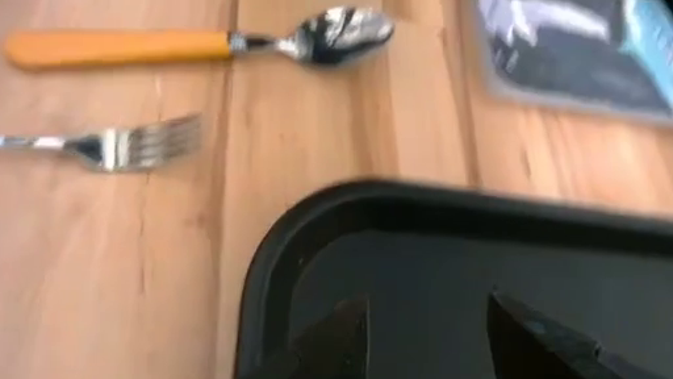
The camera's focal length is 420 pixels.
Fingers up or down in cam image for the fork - up
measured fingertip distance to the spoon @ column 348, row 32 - 0.202 m
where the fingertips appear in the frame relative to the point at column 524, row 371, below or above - above
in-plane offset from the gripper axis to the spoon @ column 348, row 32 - 0.038 m to the left; 0.079 m up
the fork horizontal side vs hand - left
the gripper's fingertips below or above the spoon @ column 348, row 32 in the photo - below
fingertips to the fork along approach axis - 0.100 m
